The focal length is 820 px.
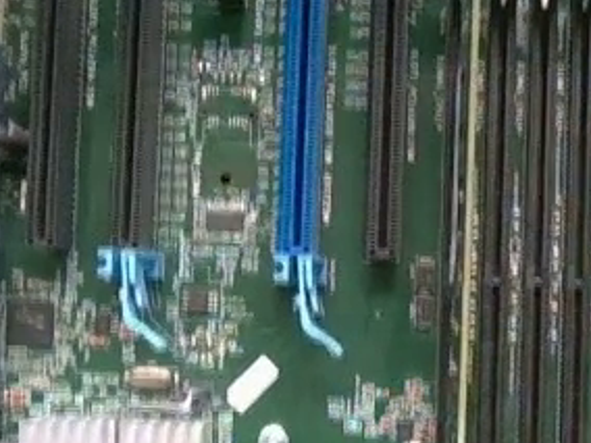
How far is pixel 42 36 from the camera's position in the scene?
0.21 meters

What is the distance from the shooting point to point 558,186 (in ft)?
0.66

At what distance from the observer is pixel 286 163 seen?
0.669 ft

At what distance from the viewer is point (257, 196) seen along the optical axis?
0.21 meters

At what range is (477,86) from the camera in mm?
204

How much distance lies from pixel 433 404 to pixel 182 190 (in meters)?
0.08

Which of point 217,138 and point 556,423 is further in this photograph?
point 217,138

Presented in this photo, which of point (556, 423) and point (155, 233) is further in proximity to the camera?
point (155, 233)

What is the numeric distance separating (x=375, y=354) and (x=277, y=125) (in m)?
0.06

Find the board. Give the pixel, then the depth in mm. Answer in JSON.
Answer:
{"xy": [227, 94], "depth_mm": 215}

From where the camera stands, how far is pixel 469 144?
18.3cm

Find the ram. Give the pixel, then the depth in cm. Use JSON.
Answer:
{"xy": [473, 236], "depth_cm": 20.0}

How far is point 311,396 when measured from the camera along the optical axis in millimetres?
204

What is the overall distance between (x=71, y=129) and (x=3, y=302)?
0.153 feet

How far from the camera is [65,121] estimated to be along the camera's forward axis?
0.705 ft

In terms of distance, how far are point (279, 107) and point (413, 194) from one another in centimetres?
4.0

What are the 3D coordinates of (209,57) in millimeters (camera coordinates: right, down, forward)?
(-21, -41, 217)

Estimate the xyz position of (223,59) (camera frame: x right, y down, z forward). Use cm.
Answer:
(-1.7, -4.1, 21.6)
